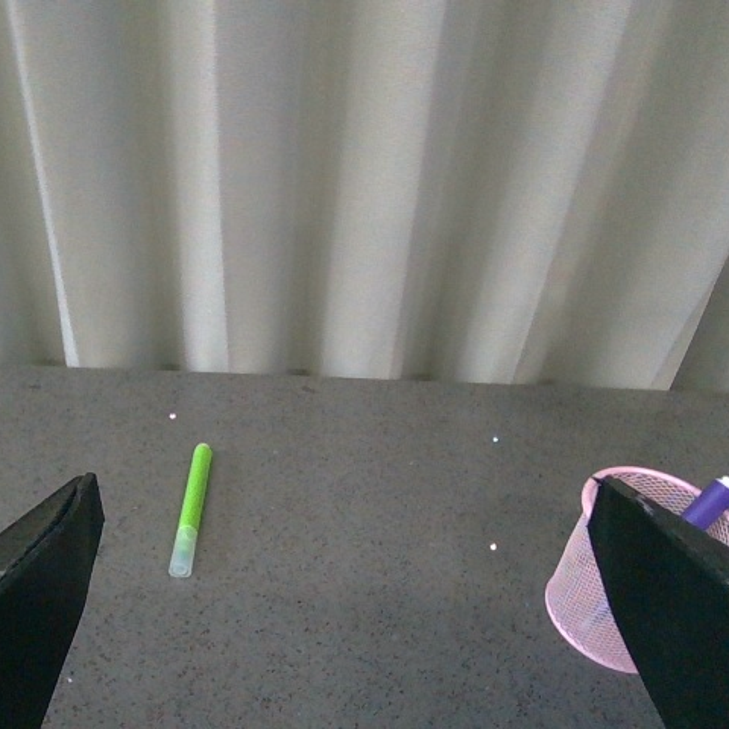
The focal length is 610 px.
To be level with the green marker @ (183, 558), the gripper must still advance 0.232m.
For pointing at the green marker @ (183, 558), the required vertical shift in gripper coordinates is down.
